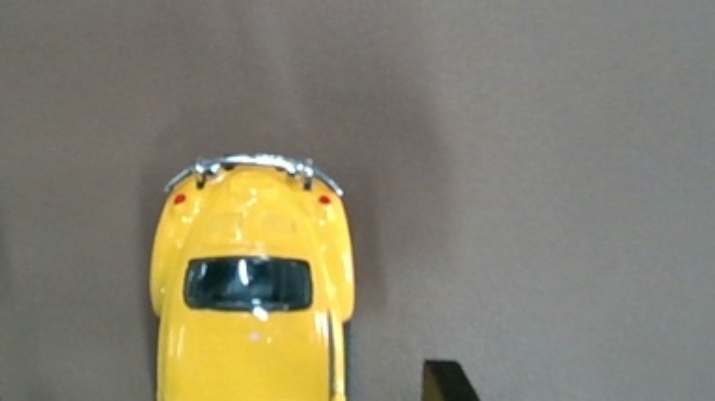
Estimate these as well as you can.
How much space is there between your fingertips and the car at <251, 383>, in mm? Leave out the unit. 19
